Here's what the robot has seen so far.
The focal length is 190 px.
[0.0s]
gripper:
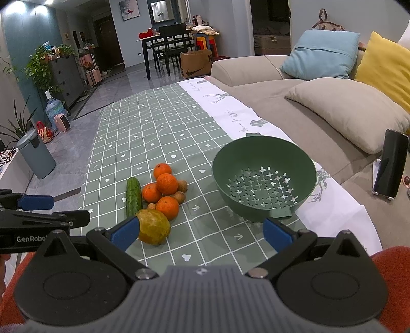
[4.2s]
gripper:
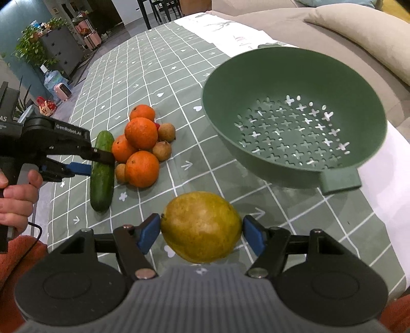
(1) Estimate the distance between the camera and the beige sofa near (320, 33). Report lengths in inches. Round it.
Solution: 13 in
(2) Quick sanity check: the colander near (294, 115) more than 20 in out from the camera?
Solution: no
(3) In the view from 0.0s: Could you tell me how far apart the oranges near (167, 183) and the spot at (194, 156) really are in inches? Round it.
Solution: 6 in
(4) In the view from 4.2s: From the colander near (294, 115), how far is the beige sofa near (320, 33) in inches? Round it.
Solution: 15 in
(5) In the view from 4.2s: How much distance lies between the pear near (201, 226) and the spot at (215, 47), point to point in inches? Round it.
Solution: 18 in
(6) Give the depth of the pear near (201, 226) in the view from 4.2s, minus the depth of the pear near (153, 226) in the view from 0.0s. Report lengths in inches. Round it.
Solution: -7 in
